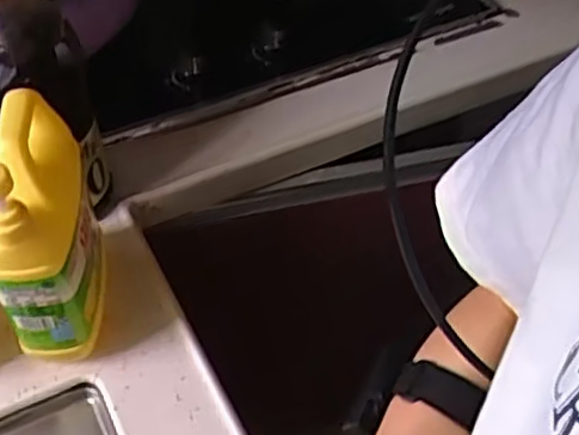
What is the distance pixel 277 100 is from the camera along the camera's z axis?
2.972ft

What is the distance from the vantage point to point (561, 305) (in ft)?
1.085

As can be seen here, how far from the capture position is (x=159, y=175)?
0.816m

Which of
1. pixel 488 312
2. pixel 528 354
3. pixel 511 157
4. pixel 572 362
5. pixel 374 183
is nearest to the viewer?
pixel 572 362

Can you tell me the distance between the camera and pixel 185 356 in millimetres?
687

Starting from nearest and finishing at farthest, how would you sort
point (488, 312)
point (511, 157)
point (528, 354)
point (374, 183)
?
point (528, 354)
point (511, 157)
point (488, 312)
point (374, 183)

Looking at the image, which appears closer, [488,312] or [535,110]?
[535,110]

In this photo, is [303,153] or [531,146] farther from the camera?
[303,153]

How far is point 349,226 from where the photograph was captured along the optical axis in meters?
0.921

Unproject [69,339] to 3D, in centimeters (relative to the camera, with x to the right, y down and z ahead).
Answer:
(-18.7, 10.4, 63.0)

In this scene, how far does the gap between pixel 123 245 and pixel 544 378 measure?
529mm

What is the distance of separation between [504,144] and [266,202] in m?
0.522

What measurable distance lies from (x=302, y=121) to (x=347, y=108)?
56 millimetres

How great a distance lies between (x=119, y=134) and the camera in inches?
33.63

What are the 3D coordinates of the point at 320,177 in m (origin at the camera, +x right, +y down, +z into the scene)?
(0.036, -0.047, 0.894)

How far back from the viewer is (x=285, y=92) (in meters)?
0.911

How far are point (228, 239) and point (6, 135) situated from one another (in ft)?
1.185

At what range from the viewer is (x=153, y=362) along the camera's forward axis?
2.243 ft

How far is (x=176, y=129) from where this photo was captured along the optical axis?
867 mm

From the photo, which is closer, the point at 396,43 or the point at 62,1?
the point at 62,1

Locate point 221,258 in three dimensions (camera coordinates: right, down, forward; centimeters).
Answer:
(-7.9, 4.7, 86.2)

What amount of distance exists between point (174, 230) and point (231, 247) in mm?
68

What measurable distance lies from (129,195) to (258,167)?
5.85 inches
